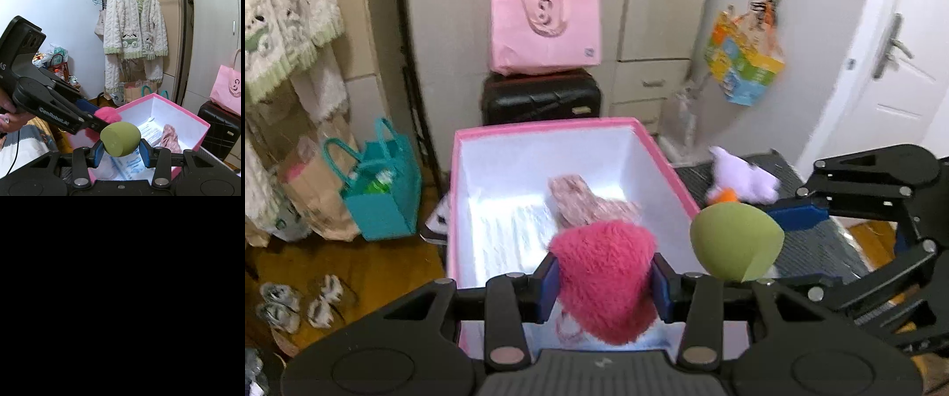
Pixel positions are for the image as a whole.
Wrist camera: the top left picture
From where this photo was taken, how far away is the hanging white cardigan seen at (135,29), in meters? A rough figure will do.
0.92m

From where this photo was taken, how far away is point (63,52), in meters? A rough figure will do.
1.22m

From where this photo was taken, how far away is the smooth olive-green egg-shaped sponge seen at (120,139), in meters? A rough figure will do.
0.12m

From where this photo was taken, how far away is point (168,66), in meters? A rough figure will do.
1.24m

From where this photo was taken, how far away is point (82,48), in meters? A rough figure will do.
1.42m

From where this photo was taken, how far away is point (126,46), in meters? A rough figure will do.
0.96m

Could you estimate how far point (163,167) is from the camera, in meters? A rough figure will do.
0.07m

